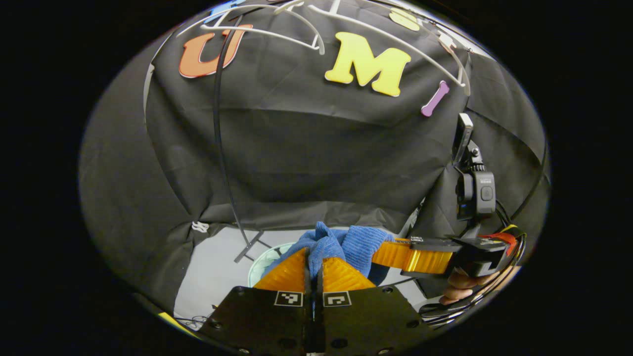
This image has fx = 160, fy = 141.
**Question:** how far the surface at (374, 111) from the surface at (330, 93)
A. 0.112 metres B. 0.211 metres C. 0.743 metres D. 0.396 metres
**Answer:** B

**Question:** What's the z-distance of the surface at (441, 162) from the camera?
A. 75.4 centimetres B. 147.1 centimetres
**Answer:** A

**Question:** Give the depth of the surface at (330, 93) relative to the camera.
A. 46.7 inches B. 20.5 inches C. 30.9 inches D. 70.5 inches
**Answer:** B

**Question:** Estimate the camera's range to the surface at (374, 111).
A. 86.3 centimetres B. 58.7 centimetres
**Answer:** B

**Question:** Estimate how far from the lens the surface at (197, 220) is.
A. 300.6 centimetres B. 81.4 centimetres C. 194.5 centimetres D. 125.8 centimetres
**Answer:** B

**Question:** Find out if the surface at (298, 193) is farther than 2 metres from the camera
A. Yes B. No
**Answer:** B

